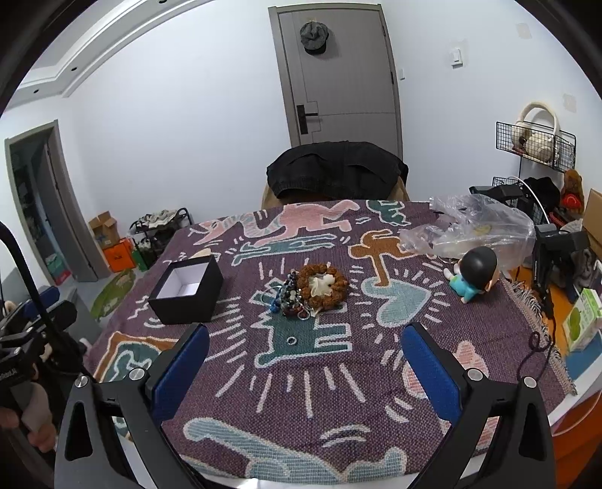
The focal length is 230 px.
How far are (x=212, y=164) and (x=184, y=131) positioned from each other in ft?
1.31

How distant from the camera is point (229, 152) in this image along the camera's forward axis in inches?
64.58

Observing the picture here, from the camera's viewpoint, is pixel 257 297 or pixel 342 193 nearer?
pixel 257 297

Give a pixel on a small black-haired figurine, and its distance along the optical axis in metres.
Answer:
(474, 277), 0.260 metres

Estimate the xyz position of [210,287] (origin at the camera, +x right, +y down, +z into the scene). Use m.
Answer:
(-0.162, 0.049, 0.374)

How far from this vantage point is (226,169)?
1.72 m

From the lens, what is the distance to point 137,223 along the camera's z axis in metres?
1.70

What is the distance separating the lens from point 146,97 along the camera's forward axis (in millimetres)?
1271

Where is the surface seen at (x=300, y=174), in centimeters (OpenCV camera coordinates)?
(-1.6, -29.0, 75.7)

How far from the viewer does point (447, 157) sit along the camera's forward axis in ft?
3.32

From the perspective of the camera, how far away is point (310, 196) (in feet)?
2.60

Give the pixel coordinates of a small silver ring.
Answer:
(292, 341)

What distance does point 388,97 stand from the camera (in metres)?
1.39

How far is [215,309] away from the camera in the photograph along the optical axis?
0.37 meters

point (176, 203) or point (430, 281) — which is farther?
point (176, 203)

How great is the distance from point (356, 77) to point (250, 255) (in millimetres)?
1651

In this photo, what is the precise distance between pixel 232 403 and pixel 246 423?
0.03 meters

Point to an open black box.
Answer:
(186,293)

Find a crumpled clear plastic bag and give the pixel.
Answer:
(470, 230)

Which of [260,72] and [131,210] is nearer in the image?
[260,72]

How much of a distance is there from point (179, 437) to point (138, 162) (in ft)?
7.45
